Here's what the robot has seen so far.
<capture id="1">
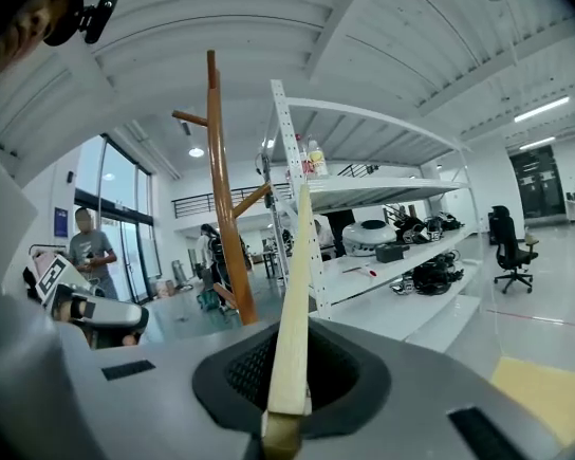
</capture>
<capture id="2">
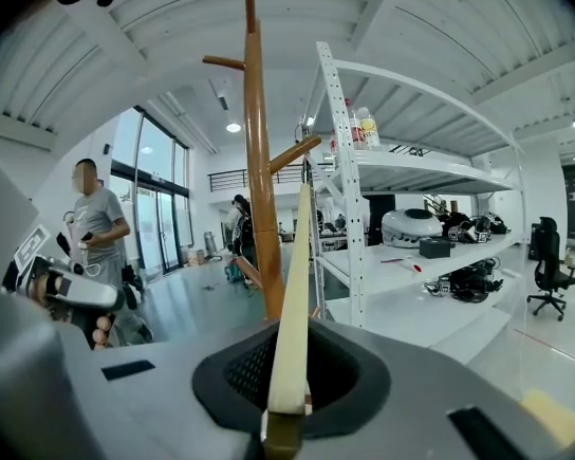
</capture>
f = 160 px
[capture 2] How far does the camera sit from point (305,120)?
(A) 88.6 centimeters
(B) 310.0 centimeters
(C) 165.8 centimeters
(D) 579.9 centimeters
(A)
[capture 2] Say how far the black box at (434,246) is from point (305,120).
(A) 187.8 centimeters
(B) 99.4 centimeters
(B)
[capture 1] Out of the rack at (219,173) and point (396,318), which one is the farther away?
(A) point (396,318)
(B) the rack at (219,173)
(A)
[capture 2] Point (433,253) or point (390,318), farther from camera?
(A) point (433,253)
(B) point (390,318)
(B)
